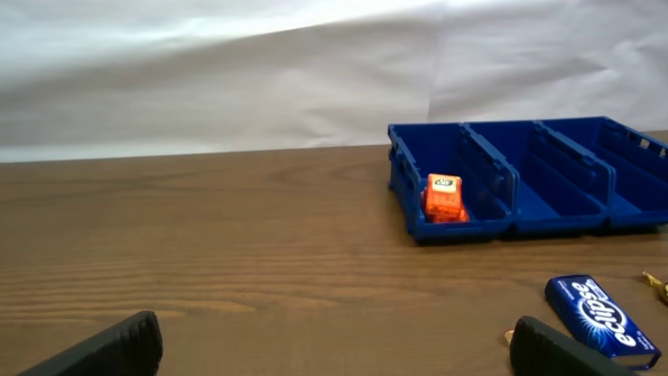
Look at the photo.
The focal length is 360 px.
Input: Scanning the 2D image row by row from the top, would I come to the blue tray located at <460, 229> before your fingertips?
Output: Yes.
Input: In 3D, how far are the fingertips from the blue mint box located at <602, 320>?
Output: I estimate 27.8 cm.
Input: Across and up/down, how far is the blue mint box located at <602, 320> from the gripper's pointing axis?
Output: To center the blue mint box located at <602, 320> on the tool axis, the gripper moves 19.9 cm to the right and 12.7 cm down.
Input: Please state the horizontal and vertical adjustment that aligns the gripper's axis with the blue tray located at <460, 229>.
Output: The alignment correction needed for the blue tray located at <460, 229> in the gripper's frame is 11.8 cm to the right and 11.6 cm down.
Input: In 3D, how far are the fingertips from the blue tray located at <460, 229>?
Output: I estimate 30.5 cm.
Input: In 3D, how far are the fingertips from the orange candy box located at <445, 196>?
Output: I estimate 32.0 cm.
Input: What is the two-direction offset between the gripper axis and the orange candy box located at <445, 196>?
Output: The gripper should go 10.7 cm to the right and 9.4 cm down.
